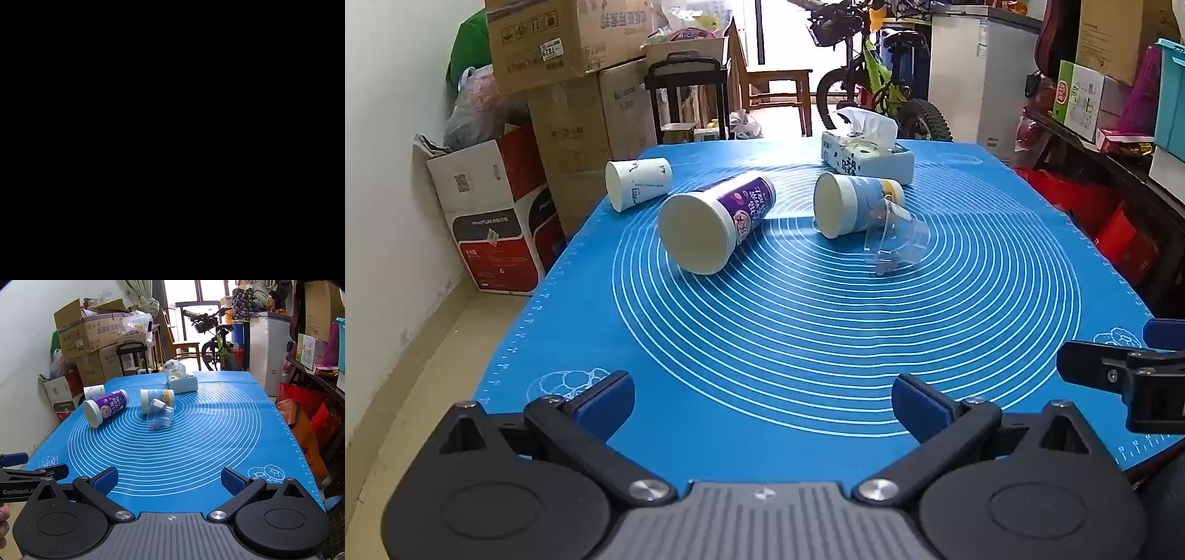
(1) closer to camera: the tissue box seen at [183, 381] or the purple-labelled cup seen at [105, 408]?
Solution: The purple-labelled cup
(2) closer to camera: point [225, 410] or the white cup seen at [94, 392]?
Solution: Point [225, 410]
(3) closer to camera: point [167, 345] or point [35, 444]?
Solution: Point [35, 444]
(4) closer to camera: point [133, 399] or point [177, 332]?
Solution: Point [133, 399]
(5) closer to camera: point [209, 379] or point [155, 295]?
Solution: Point [209, 379]
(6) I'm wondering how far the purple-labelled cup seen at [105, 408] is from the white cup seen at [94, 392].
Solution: 197 mm
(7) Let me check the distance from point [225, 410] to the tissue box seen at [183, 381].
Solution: 169 mm
